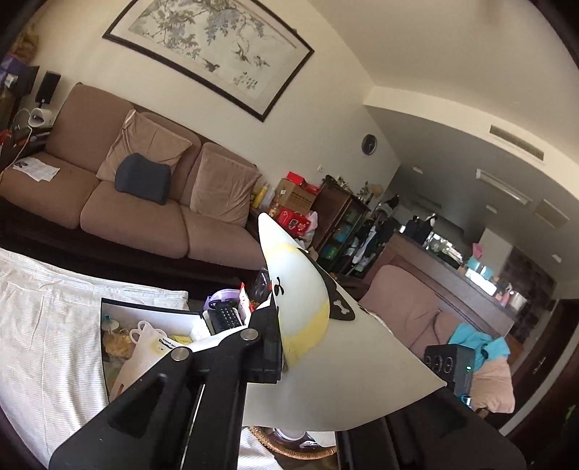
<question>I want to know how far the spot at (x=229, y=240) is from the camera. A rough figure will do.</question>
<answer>roughly 143 cm</answer>
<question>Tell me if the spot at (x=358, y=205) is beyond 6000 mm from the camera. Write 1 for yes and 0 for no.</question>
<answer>0</answer>
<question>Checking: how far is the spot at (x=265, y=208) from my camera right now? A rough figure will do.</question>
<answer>roughly 217 cm</answer>
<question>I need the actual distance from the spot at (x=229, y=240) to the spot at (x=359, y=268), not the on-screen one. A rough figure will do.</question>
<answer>roughly 235 cm</answer>
